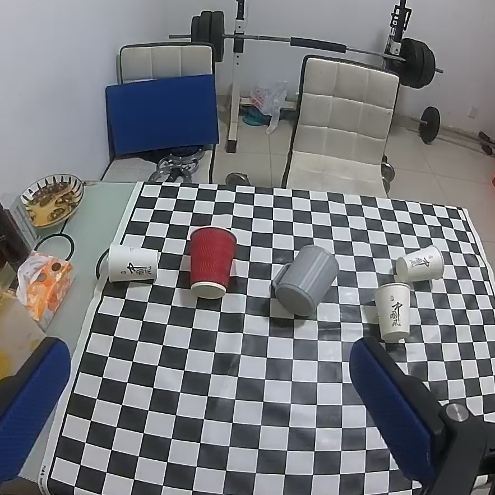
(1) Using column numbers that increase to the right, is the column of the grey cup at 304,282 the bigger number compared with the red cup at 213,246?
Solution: yes
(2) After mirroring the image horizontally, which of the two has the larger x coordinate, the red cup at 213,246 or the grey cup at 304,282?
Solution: the red cup
